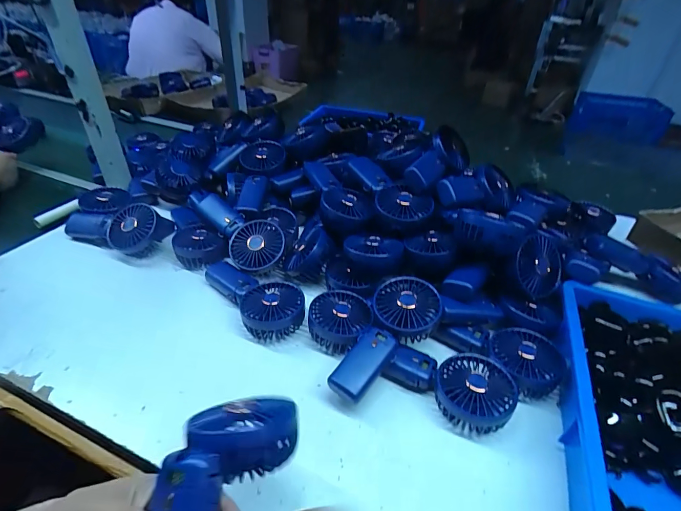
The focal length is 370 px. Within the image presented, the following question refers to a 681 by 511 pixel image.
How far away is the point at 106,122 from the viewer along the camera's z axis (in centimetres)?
72.8

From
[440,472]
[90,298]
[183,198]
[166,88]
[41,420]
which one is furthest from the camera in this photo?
[166,88]

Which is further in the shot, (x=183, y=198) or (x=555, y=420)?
(x=183, y=198)

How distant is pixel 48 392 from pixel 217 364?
0.184m

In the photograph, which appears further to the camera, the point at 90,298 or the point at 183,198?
the point at 183,198

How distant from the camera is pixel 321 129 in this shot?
0.726m

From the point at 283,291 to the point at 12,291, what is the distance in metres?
0.415

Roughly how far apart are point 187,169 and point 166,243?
160 mm

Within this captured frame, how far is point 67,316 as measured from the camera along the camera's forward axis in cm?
52.8

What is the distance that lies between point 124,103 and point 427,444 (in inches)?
60.80

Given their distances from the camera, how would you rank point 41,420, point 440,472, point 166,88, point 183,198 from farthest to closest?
1. point 166,88
2. point 183,198
3. point 41,420
4. point 440,472

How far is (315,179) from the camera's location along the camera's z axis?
65.1 centimetres

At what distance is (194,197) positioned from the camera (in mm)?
715

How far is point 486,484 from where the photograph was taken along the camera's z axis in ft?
1.218

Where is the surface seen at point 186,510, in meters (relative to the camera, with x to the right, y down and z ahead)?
(-0.095, 0.157, 0.227)

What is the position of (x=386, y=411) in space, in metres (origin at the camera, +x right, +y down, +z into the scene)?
(0.054, 0.182, 0.431)

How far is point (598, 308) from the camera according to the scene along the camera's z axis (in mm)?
505

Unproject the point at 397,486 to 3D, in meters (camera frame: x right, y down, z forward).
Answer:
(0.056, 0.229, 0.367)

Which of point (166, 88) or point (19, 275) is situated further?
point (166, 88)

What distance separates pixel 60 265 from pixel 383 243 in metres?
0.535

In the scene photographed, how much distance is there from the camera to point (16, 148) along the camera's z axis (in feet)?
2.960

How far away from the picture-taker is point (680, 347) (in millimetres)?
444

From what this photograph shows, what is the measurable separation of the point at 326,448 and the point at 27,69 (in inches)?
85.00
